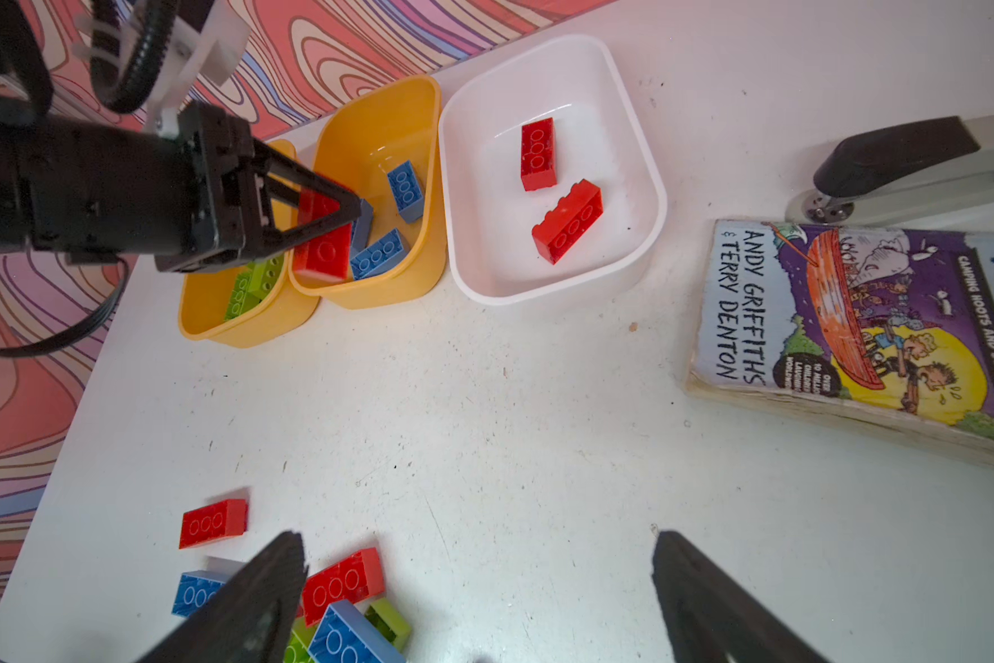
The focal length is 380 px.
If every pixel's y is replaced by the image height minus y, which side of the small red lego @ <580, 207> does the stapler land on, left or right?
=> Right
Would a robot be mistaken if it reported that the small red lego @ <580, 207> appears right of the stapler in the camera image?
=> Yes
